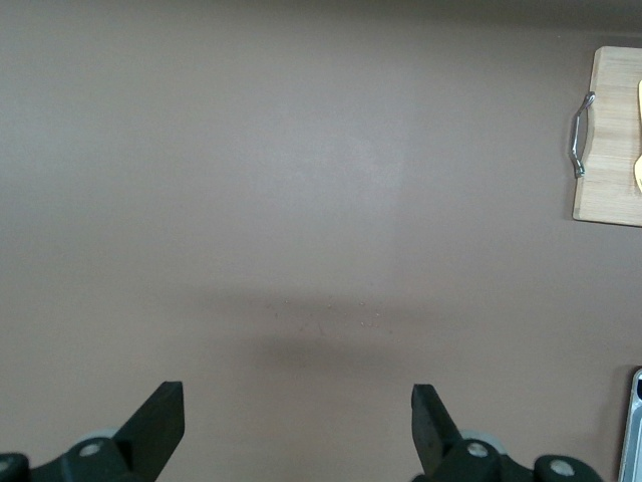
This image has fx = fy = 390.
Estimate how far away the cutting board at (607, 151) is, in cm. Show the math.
Actual size ~ 24.2 cm
Endpoints: (607, 46), (607, 222)
Size in pixels = 222 - 46 = 176 px
Depth = focal length * actual size / size in pixels = 390 * 24.2 / 176 = 53.6 cm
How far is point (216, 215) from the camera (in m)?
0.572
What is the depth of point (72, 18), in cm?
55.8
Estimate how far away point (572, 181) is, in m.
0.551
